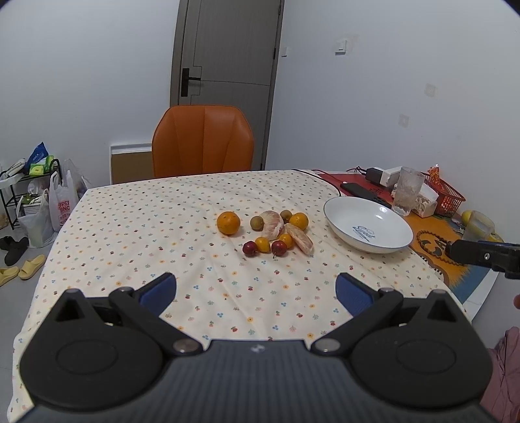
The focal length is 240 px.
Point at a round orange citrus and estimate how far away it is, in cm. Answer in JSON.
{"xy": [228, 222], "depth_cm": 42.6}
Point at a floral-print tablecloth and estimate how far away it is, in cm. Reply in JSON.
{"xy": [130, 228], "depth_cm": 42.3}
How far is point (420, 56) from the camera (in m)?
0.69
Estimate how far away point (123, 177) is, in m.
1.71
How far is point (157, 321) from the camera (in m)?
0.07
